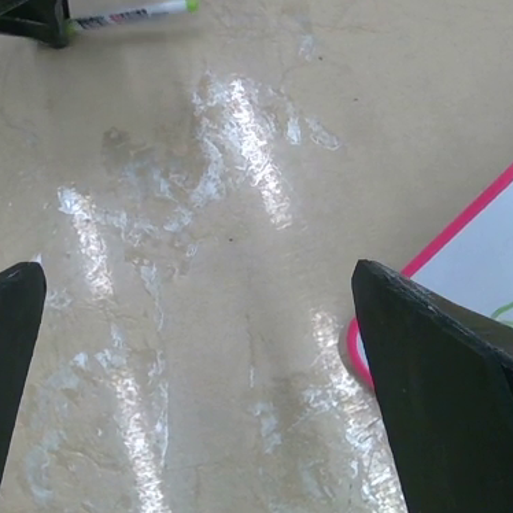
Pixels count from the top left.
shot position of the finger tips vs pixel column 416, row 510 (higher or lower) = Higher.
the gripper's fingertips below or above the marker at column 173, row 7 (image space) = Below.
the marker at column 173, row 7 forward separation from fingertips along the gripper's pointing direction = 31 cm.
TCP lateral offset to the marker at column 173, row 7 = Left: 2 cm.
